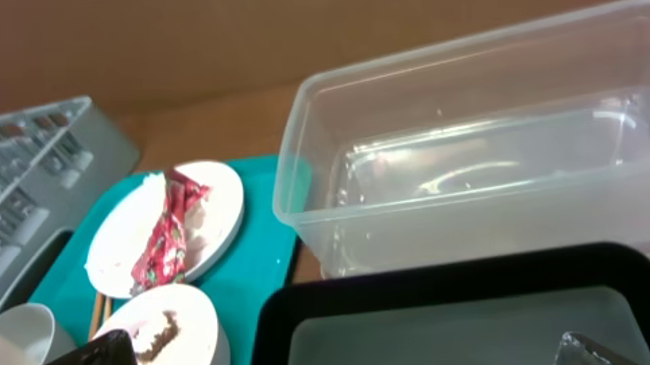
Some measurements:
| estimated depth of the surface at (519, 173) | 15.3in |
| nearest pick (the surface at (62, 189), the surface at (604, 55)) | the surface at (604, 55) |
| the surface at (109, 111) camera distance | 30.7in |
